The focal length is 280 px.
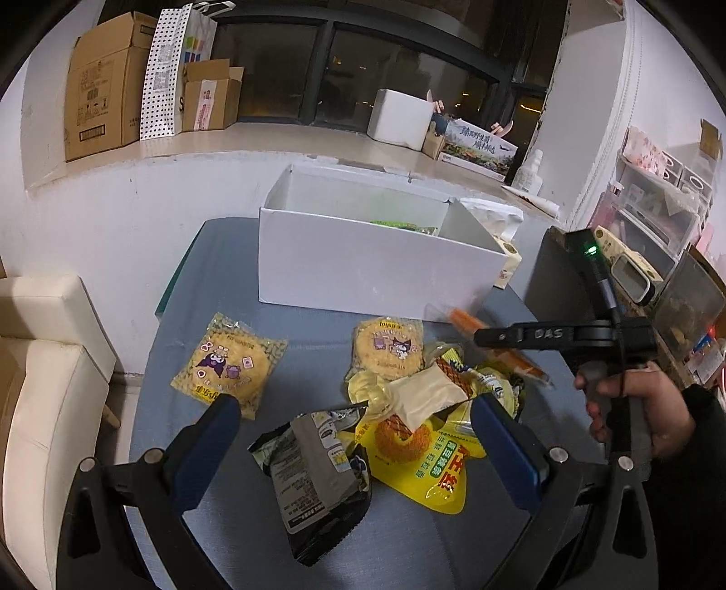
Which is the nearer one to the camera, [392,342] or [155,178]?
[392,342]

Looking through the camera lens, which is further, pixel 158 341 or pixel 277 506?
pixel 158 341

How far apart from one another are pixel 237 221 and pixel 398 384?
0.402 meters

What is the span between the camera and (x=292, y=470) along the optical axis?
6.21 inches

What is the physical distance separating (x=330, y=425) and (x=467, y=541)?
16.4cm

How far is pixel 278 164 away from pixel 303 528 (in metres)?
0.492

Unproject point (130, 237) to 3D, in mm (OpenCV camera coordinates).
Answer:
(-466, -158, 416)

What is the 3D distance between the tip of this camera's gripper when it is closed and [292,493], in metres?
0.091

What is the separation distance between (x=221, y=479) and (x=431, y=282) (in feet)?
0.959

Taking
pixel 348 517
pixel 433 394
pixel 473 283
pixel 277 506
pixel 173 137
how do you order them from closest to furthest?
pixel 348 517 < pixel 277 506 < pixel 433 394 < pixel 473 283 < pixel 173 137

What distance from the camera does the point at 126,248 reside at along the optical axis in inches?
16.83

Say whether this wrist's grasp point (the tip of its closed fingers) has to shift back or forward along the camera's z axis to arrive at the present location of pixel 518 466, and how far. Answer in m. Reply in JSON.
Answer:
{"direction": "back", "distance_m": 0.063}

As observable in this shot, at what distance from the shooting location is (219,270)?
345 mm

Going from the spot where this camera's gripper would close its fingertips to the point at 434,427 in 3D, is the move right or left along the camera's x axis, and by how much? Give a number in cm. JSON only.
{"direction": "right", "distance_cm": 6.7}

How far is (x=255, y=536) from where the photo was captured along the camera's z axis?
0.473ft

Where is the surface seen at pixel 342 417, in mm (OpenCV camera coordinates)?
(-11, 71, 184)

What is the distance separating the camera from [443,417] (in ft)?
0.741

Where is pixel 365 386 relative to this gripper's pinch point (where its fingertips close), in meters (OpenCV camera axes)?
(0.006, 0.027, 0.105)

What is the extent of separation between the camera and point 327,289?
0.313m

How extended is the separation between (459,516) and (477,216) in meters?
0.441

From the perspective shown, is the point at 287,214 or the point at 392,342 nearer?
the point at 287,214

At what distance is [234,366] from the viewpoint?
22.9cm

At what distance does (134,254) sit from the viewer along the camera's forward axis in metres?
0.443

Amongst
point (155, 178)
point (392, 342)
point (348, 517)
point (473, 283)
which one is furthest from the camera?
point (155, 178)

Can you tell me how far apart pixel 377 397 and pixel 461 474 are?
99 mm

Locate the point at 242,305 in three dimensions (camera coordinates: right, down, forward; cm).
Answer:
(-13.6, -1.1, 30.9)

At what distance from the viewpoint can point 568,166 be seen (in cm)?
57.9
